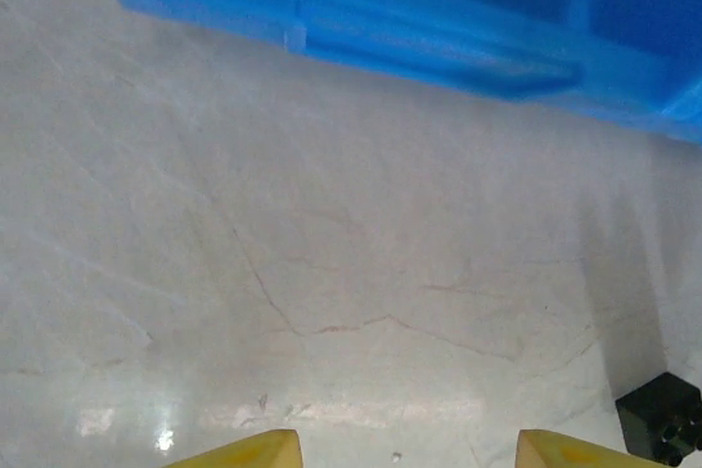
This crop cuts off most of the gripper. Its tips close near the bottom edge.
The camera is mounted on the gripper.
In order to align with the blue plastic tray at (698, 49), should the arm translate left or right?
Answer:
right
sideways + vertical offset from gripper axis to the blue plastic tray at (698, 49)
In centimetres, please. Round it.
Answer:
right 8; up 7
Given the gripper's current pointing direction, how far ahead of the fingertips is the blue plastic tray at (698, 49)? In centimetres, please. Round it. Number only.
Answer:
7
